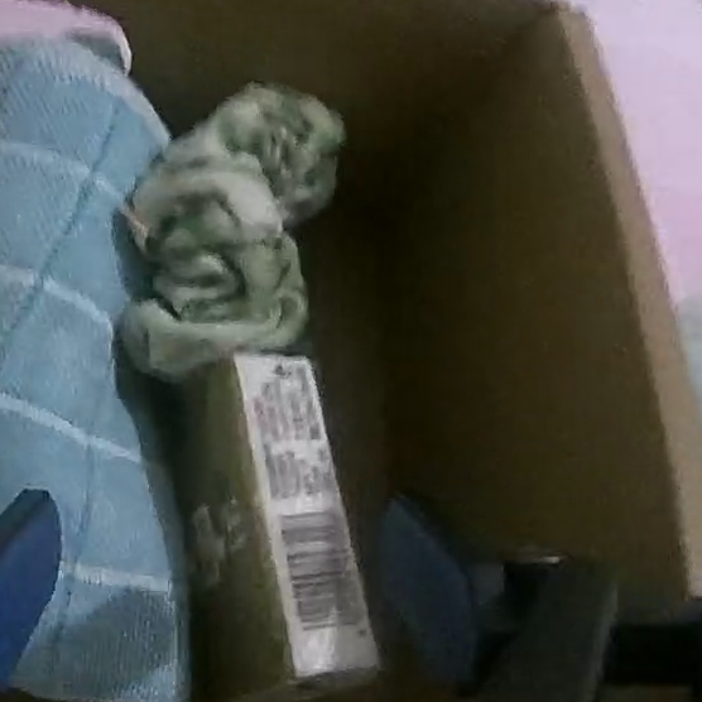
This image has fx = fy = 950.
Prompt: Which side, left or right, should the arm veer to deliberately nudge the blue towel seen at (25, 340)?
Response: Left

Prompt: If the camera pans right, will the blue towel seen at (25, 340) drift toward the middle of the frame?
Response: No

